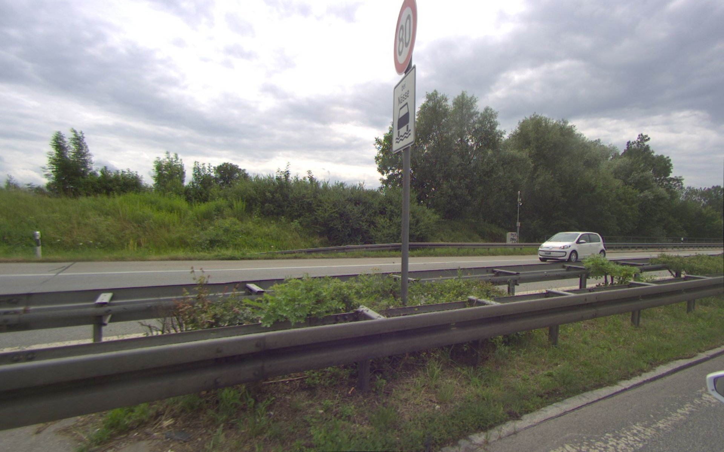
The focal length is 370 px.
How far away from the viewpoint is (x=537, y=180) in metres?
37.5

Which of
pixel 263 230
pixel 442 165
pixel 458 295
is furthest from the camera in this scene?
pixel 442 165

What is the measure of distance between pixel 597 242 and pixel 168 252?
64.3 feet

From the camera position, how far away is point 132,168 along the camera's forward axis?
21732 millimetres

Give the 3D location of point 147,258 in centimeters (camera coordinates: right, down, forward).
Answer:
(-806, 105, 1376)

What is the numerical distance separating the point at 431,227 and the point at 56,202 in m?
21.1

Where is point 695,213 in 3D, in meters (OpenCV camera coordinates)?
(59.88, -2.75, 67.30)

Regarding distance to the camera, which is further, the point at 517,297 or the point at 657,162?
the point at 657,162

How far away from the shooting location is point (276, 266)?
12.3m

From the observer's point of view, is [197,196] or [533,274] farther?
[197,196]

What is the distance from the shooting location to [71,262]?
11719 mm

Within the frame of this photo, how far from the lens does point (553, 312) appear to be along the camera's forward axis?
3.99 meters

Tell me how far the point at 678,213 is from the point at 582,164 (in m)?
37.9

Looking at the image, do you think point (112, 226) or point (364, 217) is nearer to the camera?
point (112, 226)

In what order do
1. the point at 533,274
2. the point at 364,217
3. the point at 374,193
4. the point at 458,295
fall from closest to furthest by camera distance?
the point at 458,295, the point at 533,274, the point at 364,217, the point at 374,193

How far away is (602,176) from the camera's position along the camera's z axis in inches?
1690

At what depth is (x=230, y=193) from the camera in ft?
75.9

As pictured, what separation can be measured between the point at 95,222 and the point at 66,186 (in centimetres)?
622

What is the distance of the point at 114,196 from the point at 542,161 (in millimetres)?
37879

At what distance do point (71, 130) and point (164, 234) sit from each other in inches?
356

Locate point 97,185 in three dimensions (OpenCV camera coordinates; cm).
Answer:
(-1511, -234, 2099)

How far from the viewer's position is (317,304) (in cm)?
294

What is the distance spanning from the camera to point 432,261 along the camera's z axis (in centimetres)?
1582
